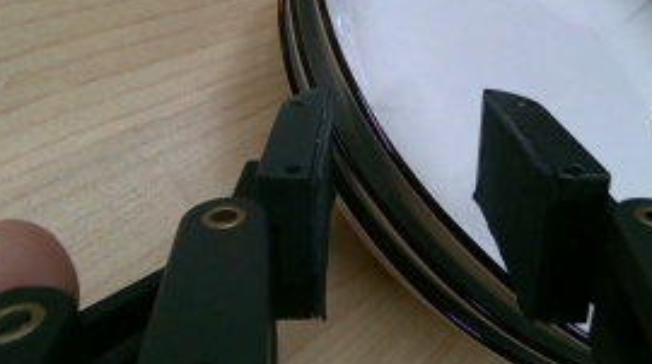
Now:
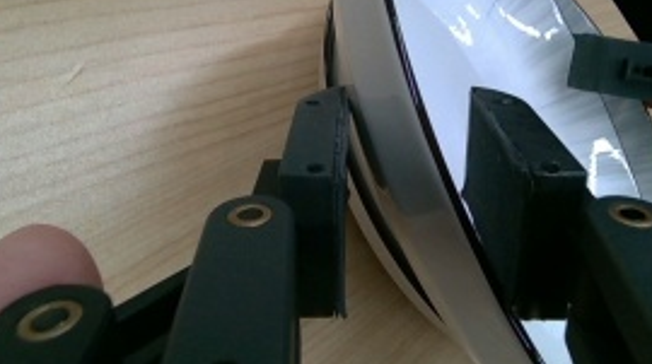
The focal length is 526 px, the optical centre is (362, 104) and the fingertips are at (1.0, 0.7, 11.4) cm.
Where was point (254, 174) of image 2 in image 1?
[238, 173]
